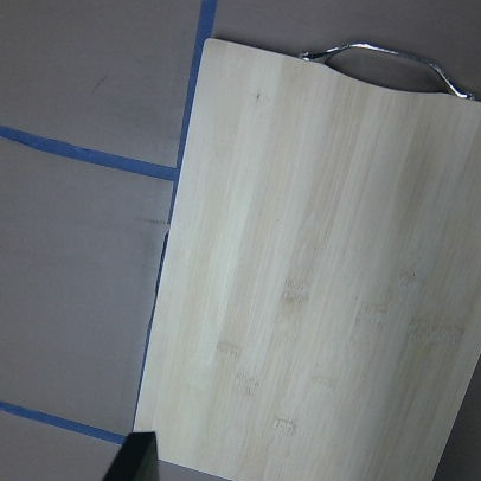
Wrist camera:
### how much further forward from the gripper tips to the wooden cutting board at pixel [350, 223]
about 0.233 m

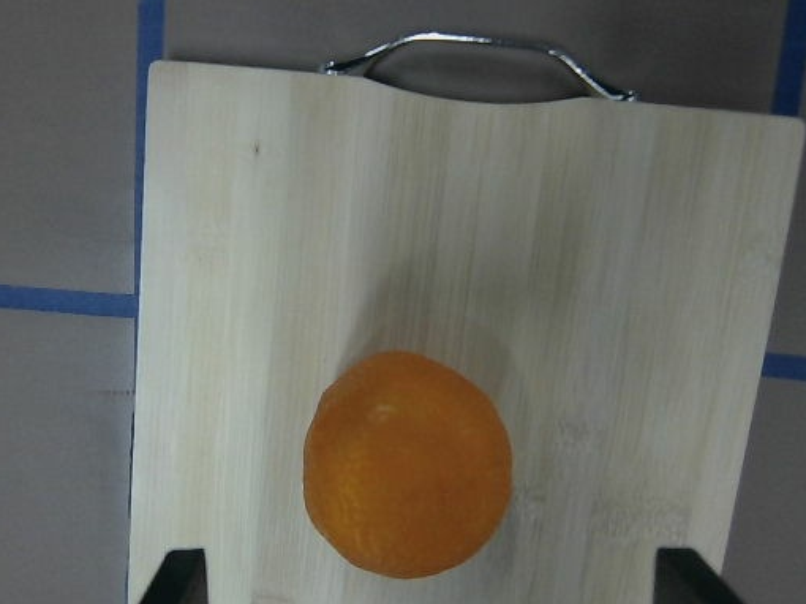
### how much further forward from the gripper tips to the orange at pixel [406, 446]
about 0.066 m

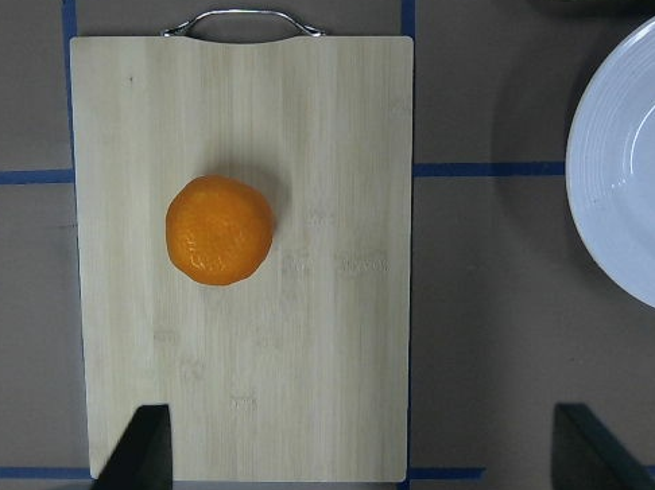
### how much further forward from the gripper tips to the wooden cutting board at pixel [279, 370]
about 0.294 m

